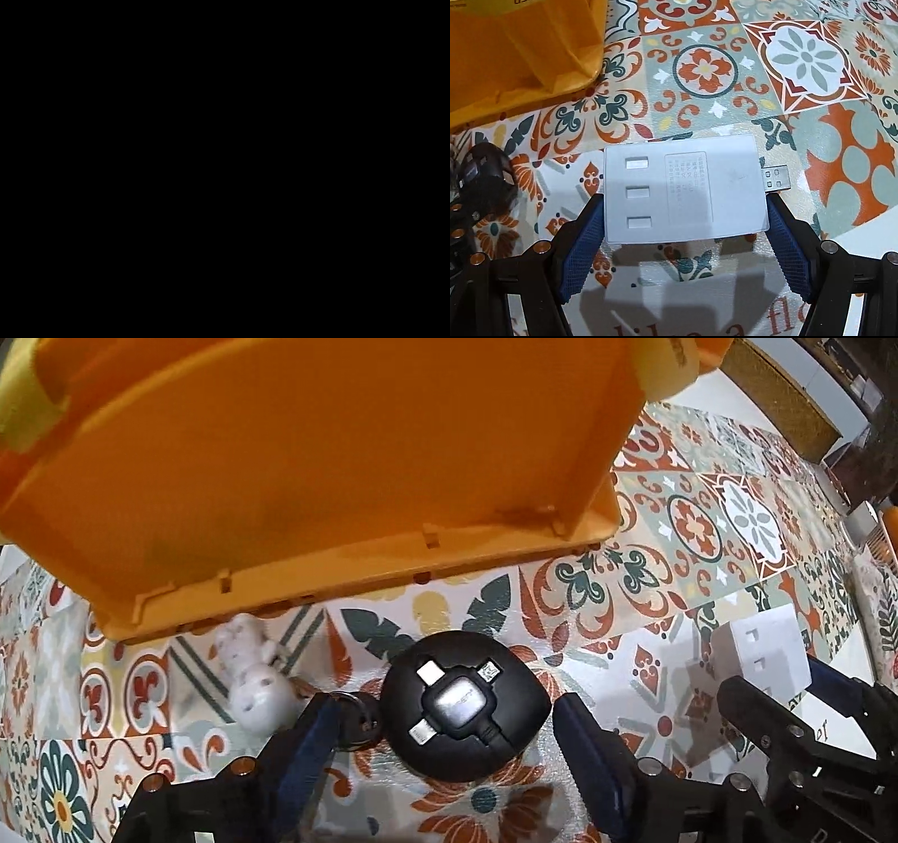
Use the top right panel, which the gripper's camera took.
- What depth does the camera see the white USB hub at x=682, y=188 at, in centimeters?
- About 10.9 cm
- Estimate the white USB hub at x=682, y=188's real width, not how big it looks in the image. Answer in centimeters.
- About 4.6 cm
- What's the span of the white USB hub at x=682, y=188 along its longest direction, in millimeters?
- About 75 mm
